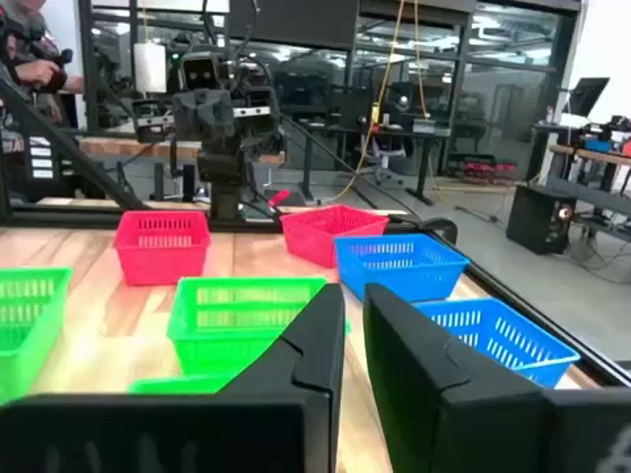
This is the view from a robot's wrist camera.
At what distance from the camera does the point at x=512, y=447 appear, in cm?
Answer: 4
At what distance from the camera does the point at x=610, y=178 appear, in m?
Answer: 3.45
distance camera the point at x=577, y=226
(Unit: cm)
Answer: 358
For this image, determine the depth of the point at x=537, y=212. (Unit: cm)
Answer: 341
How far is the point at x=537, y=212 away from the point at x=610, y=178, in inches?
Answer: 28
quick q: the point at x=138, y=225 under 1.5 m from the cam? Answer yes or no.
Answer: Yes.
